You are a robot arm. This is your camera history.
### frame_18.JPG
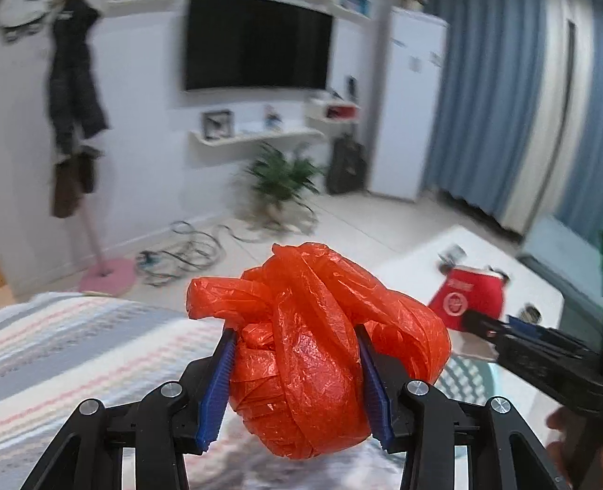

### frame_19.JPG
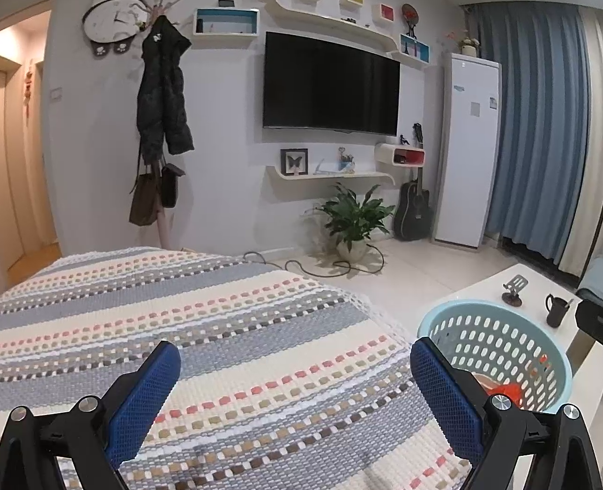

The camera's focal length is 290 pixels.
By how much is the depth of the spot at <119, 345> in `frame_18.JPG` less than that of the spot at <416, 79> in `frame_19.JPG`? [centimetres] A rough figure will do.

175 cm

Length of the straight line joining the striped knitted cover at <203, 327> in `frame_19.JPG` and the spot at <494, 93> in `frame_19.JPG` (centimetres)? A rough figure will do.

259 cm

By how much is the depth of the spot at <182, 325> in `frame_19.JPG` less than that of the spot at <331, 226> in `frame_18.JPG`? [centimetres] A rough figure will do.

175 cm

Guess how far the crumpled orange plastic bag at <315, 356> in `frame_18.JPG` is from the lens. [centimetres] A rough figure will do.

10 cm

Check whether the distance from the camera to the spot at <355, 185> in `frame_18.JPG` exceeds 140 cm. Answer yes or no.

yes

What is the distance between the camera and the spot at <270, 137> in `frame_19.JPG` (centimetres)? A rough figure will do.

168 cm

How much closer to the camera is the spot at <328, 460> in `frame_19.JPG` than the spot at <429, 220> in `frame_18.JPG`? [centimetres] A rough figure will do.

209 cm

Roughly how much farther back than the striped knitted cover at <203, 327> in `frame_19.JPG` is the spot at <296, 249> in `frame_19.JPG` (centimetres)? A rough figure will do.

180 cm

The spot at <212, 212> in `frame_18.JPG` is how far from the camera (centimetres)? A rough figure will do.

185 cm

